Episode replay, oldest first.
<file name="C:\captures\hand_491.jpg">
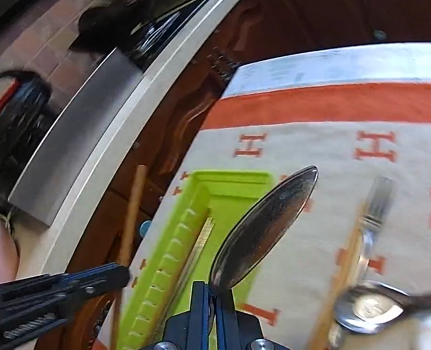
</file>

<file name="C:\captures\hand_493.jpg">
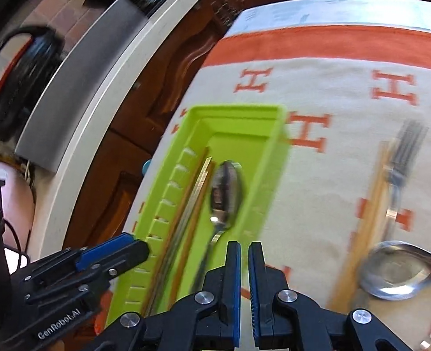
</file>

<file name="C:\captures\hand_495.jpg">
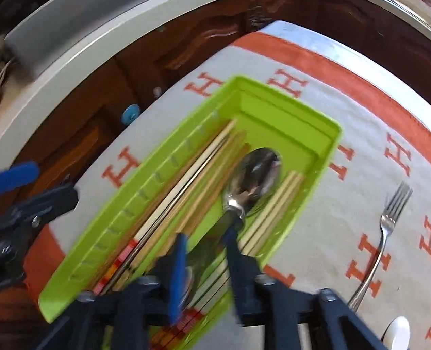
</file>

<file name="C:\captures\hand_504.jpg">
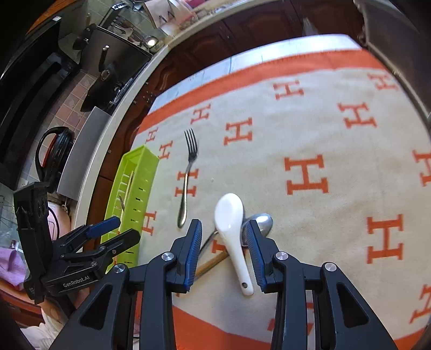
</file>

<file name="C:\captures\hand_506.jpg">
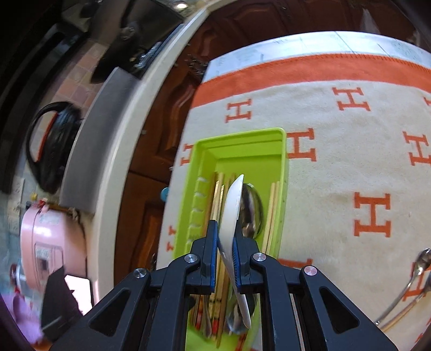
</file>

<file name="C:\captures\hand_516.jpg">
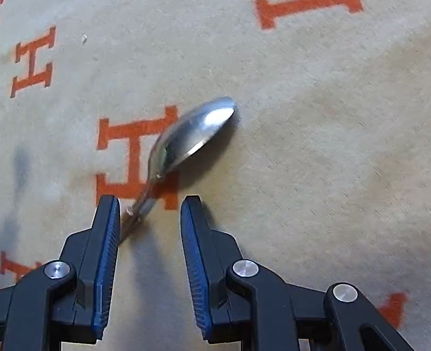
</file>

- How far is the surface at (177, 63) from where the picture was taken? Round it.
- Roughly 6 inches
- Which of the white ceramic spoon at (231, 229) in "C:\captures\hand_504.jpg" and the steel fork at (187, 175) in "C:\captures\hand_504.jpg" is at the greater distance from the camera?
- The steel fork
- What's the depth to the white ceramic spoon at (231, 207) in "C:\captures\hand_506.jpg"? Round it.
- Roughly 4 inches
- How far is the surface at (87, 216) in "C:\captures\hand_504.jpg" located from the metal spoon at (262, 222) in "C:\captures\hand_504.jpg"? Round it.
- Roughly 21 inches
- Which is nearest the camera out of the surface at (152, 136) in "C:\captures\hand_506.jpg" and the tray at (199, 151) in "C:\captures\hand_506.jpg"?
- The tray at (199, 151) in "C:\captures\hand_506.jpg"
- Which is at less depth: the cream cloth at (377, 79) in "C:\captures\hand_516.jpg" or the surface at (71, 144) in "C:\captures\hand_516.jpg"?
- The cream cloth at (377, 79) in "C:\captures\hand_516.jpg"
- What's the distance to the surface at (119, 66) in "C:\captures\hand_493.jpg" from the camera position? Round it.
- Roughly 14 inches
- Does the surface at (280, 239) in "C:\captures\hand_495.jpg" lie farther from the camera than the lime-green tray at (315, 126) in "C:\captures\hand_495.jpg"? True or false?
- False
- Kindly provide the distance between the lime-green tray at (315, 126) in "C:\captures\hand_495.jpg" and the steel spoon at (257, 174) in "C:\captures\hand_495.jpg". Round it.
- Roughly 3 inches
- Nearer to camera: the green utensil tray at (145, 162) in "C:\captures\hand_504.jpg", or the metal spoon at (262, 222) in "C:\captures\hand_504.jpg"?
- The metal spoon
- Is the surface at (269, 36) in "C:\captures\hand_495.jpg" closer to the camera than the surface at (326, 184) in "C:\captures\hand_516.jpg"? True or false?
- False
